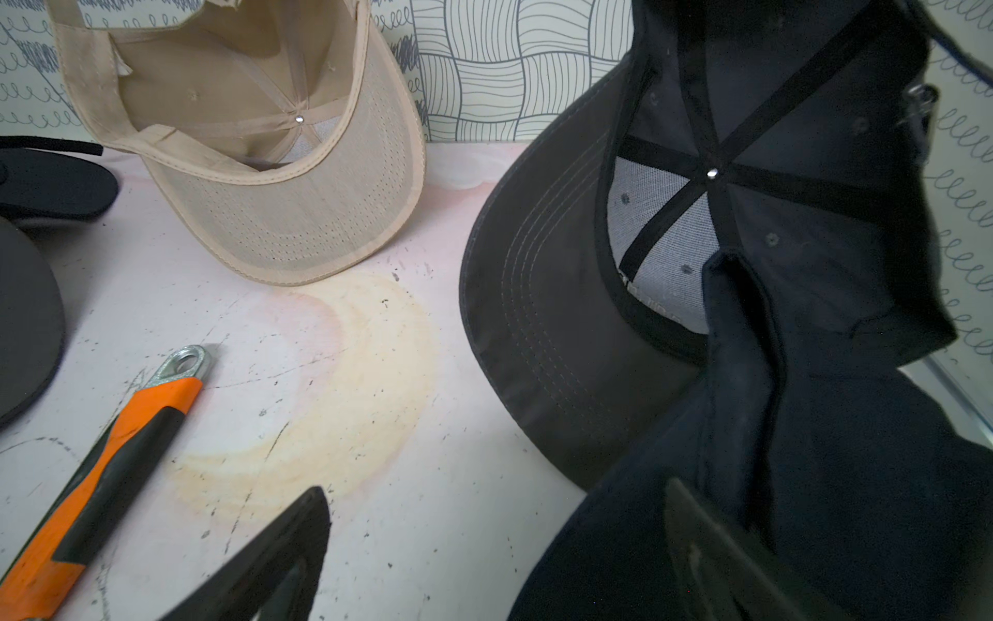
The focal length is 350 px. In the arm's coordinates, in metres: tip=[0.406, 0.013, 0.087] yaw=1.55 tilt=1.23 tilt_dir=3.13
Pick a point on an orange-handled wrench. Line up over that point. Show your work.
Orange-handled wrench: at (91, 505)
Going straight down, the gripper lands at: (494, 558)
Error right in the image ≈ -0.171 m
Error up in the image ≈ 0.013 m
Image right, in the arm's axes = (cos(yaw), sin(yaw)) = (cos(1.55), sin(1.55)) = (0.021, 1.000)
Image up, in the arm's axes = (-sin(yaw), cos(yaw)) = (-1.000, 0.021)
Move = error right * image right + error up * image up = -0.171 * (0.021, 1.000) + 0.013 * (-1.000, 0.021) = (-0.017, -0.171) m
Target = tip + move = (0.406, 0.013) + (-0.017, -0.171) = (0.389, -0.158) m
Distance to move = sqrt((-0.017)^2 + (-0.171)^2) = 0.172 m
Lined up already (within 0.02 m)? 0.172 >= 0.02, so no
